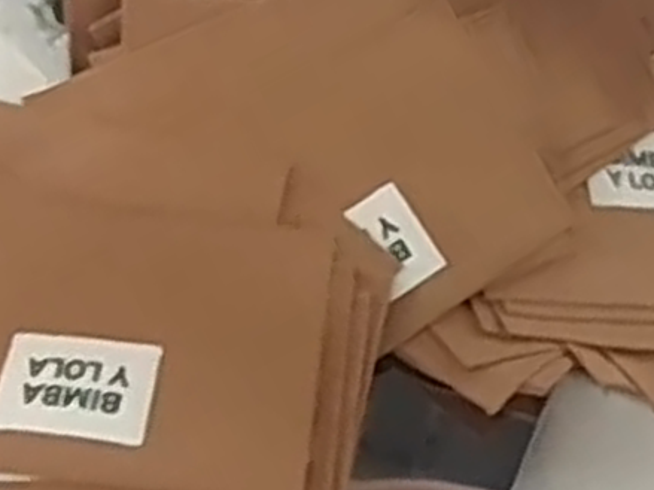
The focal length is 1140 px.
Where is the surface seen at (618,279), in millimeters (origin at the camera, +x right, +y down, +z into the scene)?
(127, 15, 500)

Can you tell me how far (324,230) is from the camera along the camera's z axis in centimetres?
45.2

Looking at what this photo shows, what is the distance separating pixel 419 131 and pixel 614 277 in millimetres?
110

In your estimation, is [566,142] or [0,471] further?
[566,142]

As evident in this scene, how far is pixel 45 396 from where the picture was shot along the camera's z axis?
1.389ft

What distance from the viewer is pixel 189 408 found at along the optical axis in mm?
423

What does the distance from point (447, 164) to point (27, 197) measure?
0.171 metres

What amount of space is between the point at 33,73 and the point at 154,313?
22.0 centimetres

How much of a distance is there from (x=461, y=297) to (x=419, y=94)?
0.085 meters

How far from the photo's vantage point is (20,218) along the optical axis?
449 millimetres

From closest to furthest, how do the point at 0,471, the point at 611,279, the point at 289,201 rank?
1. the point at 0,471
2. the point at 289,201
3. the point at 611,279

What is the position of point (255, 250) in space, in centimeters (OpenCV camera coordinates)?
(-2.8, 0.2, 44.6)

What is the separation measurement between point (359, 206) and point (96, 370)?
0.123 m

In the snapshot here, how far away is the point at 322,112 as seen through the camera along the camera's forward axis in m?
0.465

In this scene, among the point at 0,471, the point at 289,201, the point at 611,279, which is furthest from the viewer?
the point at 611,279

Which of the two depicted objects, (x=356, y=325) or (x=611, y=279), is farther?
(x=611, y=279)

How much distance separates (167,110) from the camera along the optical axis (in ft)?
1.487

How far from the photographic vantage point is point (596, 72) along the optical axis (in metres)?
0.509

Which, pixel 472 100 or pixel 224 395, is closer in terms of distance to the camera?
pixel 224 395

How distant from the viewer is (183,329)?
0.436 metres

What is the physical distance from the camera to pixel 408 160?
469 millimetres

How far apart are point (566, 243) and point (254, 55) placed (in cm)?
15.8

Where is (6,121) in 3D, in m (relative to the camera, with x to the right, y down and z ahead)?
(-0.132, -0.051, 0.465)
